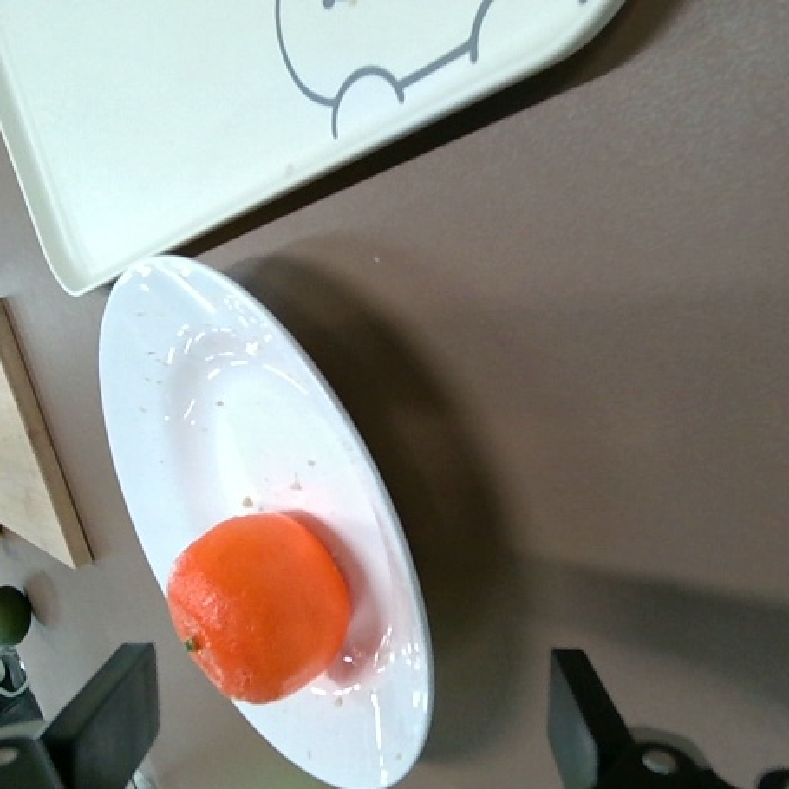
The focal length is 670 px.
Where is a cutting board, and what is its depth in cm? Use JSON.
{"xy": [30, 503], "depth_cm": 63.0}
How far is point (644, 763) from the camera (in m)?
0.103
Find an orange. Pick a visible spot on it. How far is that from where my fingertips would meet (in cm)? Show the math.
Where the fingertips would meet: at (359, 663), depth ~ 16.4 cm
Orange: at (257, 593), depth ~ 24.6 cm
Ahead = object depth - fingertip depth = 24.6 - 16.4 = 8.2 cm
Right of the fingertips ~ -4.3 cm
Down from the fingertips ~ 0.5 cm
Distance = sqrt(ahead**2 + right**2 + down**2) = sqrt(8.2**2 + (-4.3)**2 + 0.5**2) = 9.3 cm
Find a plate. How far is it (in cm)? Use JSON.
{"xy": [228, 425], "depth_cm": 30.8}
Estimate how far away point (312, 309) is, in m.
0.239
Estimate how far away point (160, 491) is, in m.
0.348
